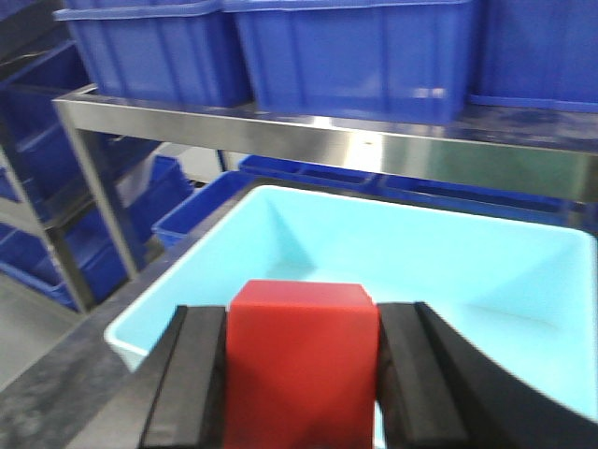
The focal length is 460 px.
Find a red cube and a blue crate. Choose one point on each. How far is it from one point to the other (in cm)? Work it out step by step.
Red cube: pixel (302, 339), depth ≈ 10.0 cm
Blue crate: pixel (368, 60), depth ≈ 60.6 cm
Gap in the image plane ≈ 24.0 cm
Depth gap = 60.6 - 10.0 = 50.6 cm
Straight-line distance = √(gap in the image plane² + depth gap²) = √(24.0² + 50.6²) = 56.0 cm
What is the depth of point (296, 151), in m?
0.666
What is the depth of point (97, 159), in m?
0.988
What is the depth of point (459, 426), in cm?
7.5
